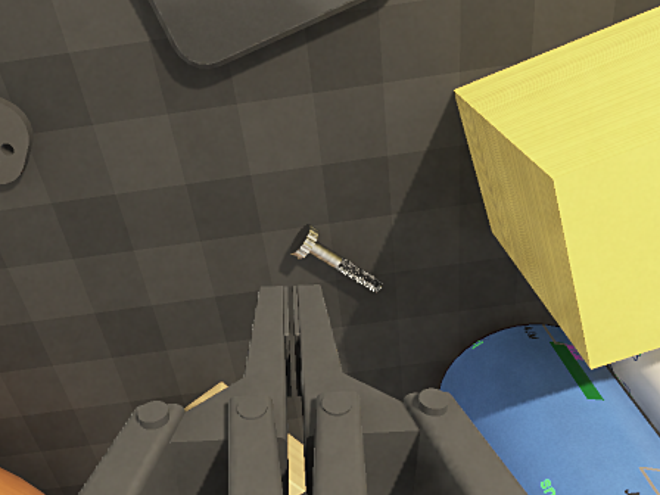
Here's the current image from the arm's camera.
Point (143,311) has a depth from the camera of 0.21 m.
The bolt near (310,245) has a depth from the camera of 0.19 m.
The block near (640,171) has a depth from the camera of 0.12 m.
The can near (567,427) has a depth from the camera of 0.18 m.
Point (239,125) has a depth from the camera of 0.18 m.
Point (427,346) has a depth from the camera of 0.23 m.
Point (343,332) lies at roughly 0.22 m from the camera.
